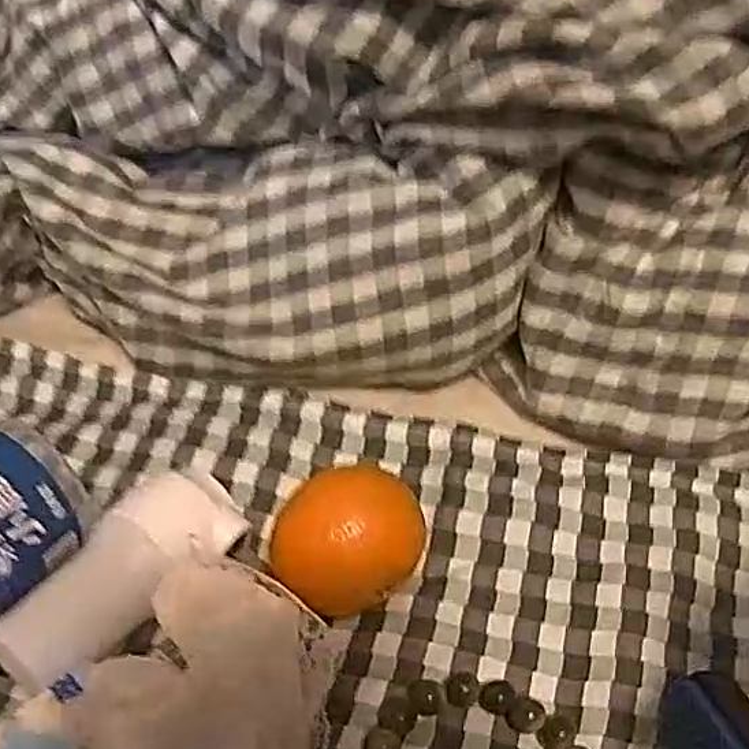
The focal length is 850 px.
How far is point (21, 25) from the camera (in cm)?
35.9
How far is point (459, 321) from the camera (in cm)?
35.1
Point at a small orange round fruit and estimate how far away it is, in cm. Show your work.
Position in the image: (349, 535)
Edge pixels: (297, 489), (395, 586)
Apparent size = √((395 − 297)² + (586 − 489)²) = 138 px
Physical size ≈ 4.7 cm
Depth = focal length × physical size / apparent size = 850 × 4.7 / 138 = 28.9 cm
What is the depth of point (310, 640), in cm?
25.6
